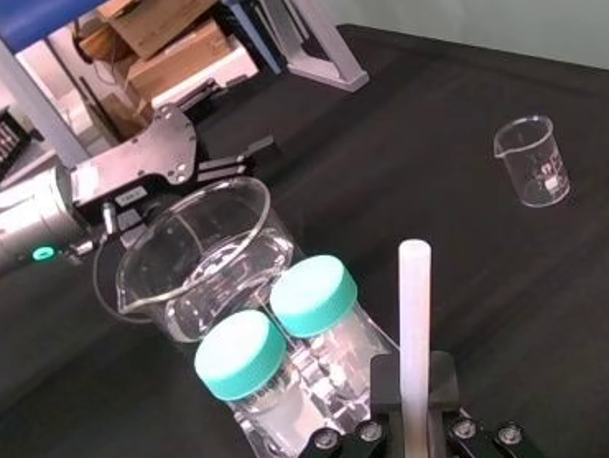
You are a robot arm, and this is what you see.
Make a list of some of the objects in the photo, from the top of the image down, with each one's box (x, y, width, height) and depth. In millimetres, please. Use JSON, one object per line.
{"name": "cardboard box", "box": [127, 20, 102, 82], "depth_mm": 1866}
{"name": "cardboard box", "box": [76, 21, 57, 43], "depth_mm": 2076}
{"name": "cardboard box", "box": [151, 38, 107, 69], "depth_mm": 1842}
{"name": "cardboard box", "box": [100, 94, 53, 46], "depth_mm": 2301}
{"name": "small glass beaker", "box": [494, 115, 77, 93], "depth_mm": 438}
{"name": "small glass beaker", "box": [117, 178, 181, 165], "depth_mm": 400}
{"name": "bottle with teal cap", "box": [270, 255, 123, 177], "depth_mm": 256}

